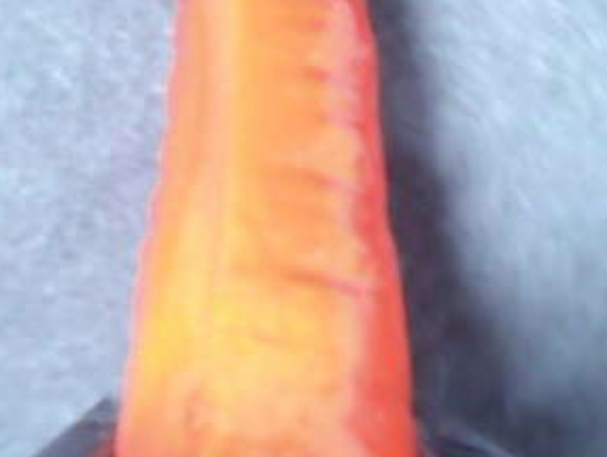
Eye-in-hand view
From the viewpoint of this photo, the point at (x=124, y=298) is 14.5 centimetres away.
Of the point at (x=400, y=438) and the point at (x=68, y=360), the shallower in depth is the point at (x=400, y=438).
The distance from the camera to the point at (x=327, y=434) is 9.7 centimetres.
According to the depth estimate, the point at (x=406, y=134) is 15.3 centimetres from the camera.
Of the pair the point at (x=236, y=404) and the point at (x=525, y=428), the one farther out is the point at (x=525, y=428).
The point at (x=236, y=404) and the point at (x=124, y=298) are 5.2 centimetres apart.
